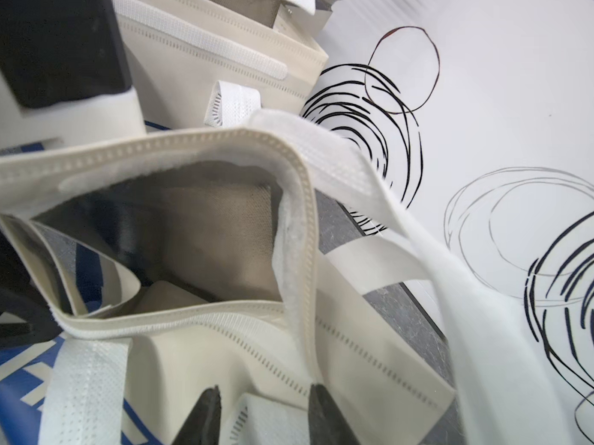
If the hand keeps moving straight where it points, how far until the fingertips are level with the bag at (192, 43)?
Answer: 139 millimeters
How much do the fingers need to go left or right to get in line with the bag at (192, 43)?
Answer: Left 45 millimeters
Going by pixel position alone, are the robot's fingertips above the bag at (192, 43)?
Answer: No
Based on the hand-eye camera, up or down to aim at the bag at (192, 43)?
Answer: Up
